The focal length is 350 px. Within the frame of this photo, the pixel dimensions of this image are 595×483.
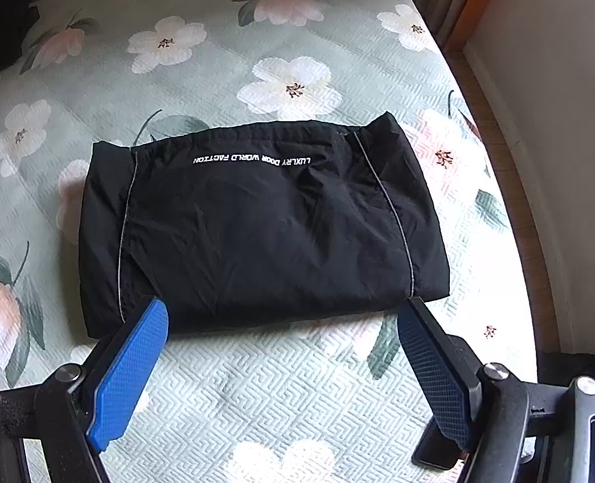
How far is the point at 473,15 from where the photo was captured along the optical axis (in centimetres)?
122.8

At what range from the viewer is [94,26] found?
688 millimetres

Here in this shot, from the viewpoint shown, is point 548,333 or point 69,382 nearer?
point 69,382

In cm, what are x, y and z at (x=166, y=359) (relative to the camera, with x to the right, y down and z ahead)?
(-19.0, 17.8, 46.9)

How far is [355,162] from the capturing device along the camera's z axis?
52.4 cm

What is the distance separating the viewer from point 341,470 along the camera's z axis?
434mm

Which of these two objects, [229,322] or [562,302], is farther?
[562,302]

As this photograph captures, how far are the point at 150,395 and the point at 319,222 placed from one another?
0.352 m

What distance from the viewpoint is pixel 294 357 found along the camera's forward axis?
19.10 inches

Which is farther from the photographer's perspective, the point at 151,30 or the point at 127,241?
the point at 151,30

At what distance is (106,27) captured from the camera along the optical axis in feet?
2.264

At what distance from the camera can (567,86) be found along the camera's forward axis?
890 millimetres

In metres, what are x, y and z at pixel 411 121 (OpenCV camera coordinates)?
(0.228, -0.234, 0.637)

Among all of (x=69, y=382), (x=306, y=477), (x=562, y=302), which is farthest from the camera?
(x=562, y=302)

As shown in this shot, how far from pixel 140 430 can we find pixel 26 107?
0.750 m

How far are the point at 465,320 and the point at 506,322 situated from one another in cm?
9.3

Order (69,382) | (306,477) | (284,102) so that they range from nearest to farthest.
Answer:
(69,382) < (306,477) < (284,102)

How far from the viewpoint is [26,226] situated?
1.698ft

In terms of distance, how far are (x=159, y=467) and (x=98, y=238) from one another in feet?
1.166

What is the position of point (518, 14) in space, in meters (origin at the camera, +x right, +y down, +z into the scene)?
(0.939, -0.909, 1.002)

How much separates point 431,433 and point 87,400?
0.521 meters

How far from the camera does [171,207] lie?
447mm

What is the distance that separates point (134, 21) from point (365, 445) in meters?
1.050
